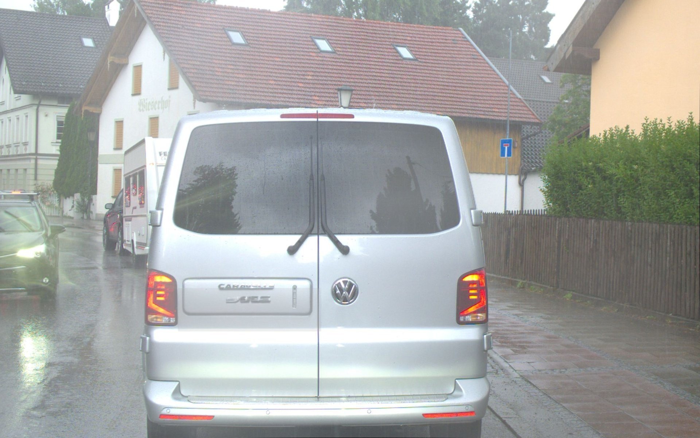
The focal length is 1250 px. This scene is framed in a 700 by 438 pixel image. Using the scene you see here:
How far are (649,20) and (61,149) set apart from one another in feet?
174

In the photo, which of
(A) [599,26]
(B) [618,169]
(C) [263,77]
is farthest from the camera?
(C) [263,77]

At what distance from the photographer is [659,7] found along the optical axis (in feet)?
71.3

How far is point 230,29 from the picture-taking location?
50.8 meters

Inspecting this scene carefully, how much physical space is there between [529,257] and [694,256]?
587cm

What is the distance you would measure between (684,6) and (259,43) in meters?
30.8

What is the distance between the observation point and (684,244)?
13.6 metres

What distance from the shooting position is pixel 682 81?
69.2 feet

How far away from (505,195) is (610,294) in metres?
36.0

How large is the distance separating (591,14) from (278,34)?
30310mm

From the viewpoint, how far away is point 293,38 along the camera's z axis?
51.6 metres

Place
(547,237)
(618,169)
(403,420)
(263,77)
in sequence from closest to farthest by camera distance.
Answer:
(403,420), (618,169), (547,237), (263,77)

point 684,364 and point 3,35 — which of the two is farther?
point 3,35

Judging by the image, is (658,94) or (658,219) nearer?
(658,219)

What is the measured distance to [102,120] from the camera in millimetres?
58512

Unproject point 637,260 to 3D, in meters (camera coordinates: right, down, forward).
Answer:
(3.49, 0.55, 15.04)

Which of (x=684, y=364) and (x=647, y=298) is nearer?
(x=684, y=364)

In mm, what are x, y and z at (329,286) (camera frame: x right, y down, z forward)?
(-91, 357, 6269)

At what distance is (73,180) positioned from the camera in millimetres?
62264

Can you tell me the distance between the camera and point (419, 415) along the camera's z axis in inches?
245

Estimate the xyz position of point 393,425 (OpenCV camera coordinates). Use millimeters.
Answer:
(225, 1033, 6173)

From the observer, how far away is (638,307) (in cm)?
1477

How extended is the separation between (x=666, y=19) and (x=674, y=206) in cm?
823
